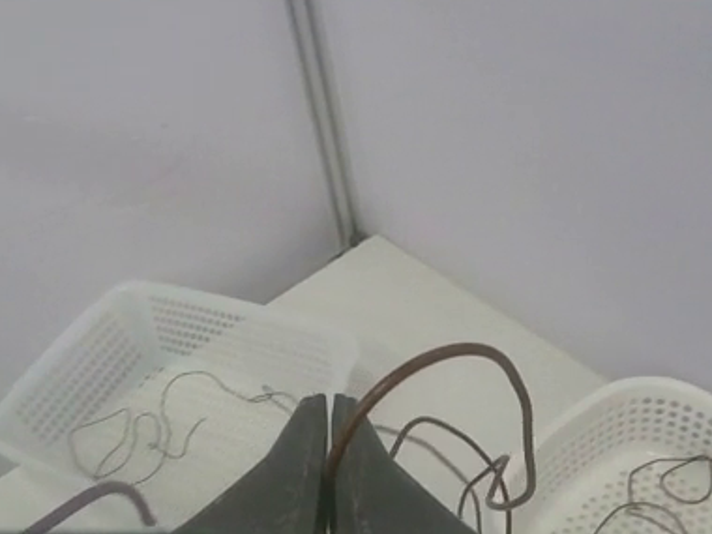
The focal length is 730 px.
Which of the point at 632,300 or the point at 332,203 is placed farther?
the point at 332,203

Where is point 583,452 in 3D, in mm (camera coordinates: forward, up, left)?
(684, -176, -215)

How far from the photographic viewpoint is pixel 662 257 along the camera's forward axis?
25.49 inches

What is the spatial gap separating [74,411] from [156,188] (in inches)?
10.92

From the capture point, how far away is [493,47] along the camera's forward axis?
68.2 centimetres

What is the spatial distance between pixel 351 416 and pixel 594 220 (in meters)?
0.606

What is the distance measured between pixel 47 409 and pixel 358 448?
779mm

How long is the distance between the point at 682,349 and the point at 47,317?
683 mm

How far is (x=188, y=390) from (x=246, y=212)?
0.245m

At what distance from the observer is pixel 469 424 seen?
0.774m

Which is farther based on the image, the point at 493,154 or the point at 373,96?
the point at 373,96

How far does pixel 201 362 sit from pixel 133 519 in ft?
0.705

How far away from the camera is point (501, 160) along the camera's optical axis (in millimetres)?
751

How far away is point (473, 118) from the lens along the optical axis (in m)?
0.754

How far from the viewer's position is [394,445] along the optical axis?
768 mm

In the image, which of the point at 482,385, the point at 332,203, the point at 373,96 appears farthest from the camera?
the point at 332,203

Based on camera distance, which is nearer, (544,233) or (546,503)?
(546,503)

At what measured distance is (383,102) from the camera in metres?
0.865

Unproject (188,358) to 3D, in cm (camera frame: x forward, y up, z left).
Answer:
(89.5, -11.5, 20.8)

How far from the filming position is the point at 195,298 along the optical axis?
844 mm

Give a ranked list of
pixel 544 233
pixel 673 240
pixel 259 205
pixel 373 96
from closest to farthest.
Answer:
1. pixel 673 240
2. pixel 544 233
3. pixel 373 96
4. pixel 259 205

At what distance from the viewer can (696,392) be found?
25.88 inches

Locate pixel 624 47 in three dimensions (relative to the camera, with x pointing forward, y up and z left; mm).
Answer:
(574, 164, -202)
